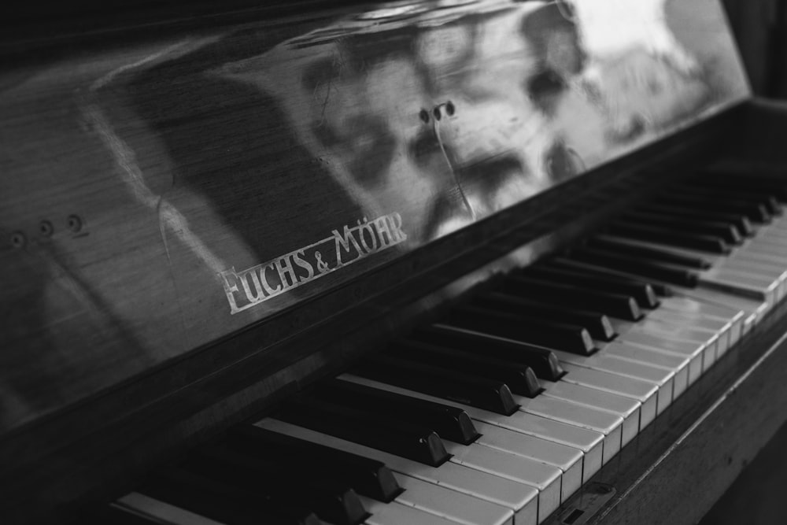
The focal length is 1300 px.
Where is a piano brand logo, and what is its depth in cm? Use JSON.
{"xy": [310, 261], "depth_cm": 63.7}
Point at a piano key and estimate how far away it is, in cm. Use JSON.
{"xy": [520, 426], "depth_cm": 60.9}
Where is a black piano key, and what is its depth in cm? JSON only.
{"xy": [317, 460], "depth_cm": 57.1}
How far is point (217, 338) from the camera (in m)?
0.59
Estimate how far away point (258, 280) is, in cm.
61.2
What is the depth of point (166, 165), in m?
0.58
